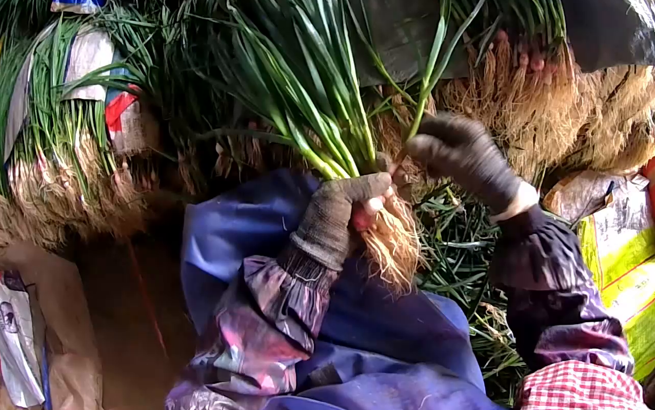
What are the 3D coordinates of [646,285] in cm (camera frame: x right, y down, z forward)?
(108.6, 33.9, 65.1)

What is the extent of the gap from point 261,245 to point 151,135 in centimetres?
45.3

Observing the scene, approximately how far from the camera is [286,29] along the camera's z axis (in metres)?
0.37

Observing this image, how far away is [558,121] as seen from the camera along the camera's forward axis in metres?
0.38

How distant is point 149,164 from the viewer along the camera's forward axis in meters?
0.62

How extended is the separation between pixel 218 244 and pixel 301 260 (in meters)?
0.10

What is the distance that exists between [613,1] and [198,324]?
73.1 cm

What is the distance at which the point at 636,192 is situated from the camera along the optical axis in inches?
28.28

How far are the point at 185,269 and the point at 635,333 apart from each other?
1.24 meters

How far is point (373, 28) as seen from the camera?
38.0cm

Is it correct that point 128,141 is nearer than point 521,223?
No

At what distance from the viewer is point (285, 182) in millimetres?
365

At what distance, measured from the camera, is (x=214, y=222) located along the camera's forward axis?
349 mm

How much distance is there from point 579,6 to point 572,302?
41.2cm

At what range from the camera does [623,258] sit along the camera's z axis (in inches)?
28.16

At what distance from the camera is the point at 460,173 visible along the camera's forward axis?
0.951 feet

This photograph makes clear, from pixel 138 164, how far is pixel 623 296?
4.804 ft

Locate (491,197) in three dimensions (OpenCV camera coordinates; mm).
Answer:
(159, -5, 278)

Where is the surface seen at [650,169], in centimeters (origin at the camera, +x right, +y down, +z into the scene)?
(119.5, -9.9, 70.6)
